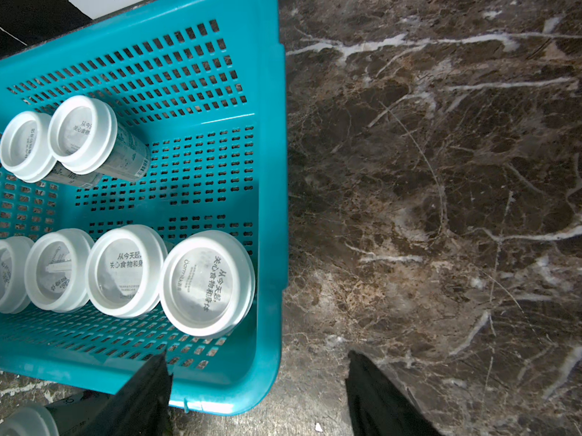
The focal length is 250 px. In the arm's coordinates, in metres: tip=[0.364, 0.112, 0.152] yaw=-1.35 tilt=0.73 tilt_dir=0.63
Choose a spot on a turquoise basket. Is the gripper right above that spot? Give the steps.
Turquoise basket: pixel (184, 64)
Going straight down, the gripper lands at: (278, 341)
Gap right in the image ≈ -0.094 m
Gap up in the image ≈ 0.208 m
Image right, in the arm's axes = (cos(yaw), sin(yaw)) = (cos(-1.35), sin(-1.35)) = (0.219, -0.976)
Image up, in the arm's axes = (-sin(yaw), cos(yaw)) = (0.976, 0.219)
Move = gap right × image right + gap up × image up = -0.094 × (0.219, -0.976) + 0.208 × (0.976, 0.219) = (0.182, 0.137) m
Target = tip + move = (0.364, 0.112) + (0.182, 0.137) = (0.546, 0.249) m
Length of the move = √(0.182² + 0.137²) = 0.228 m
Lined up (within 0.02 m)? 0.228 ≥ 0.02, so no
